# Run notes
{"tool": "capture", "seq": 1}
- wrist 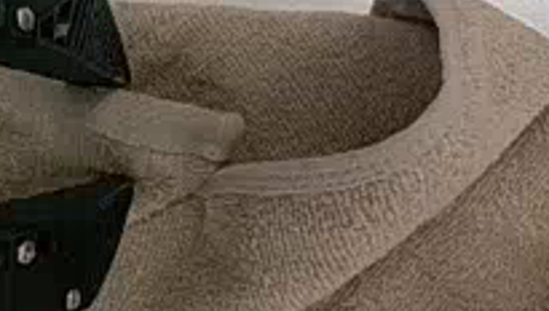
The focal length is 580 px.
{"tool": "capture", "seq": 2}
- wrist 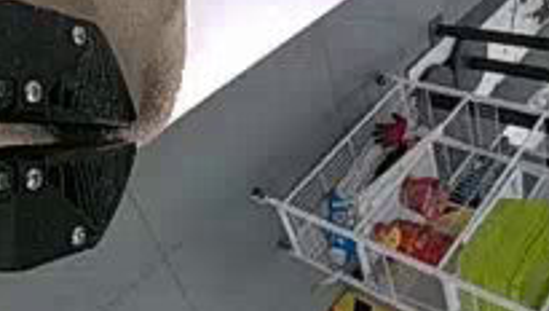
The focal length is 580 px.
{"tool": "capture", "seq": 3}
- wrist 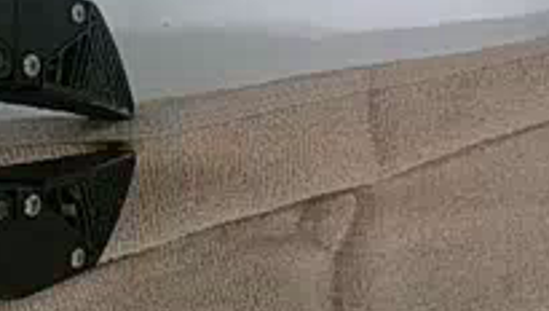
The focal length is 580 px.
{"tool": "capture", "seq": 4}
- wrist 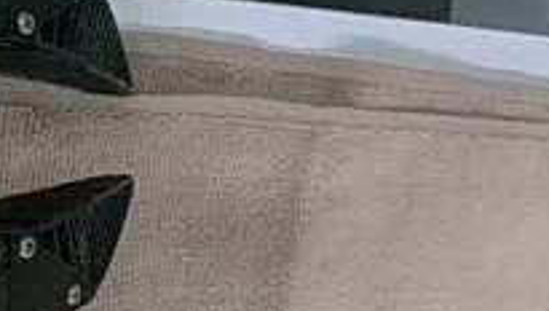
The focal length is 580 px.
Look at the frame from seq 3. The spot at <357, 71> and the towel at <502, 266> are 4.9 in apart.
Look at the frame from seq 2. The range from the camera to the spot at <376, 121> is 84.6 in.
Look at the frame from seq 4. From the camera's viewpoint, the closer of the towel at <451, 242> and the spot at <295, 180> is the spot at <295, 180>.
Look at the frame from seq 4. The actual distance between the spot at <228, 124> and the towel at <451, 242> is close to 5.3 in.
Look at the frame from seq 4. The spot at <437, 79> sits 10.8 in from the camera.
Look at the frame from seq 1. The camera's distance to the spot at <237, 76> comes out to 8.2 in.
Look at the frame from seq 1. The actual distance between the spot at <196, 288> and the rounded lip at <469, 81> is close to 4.3 in.
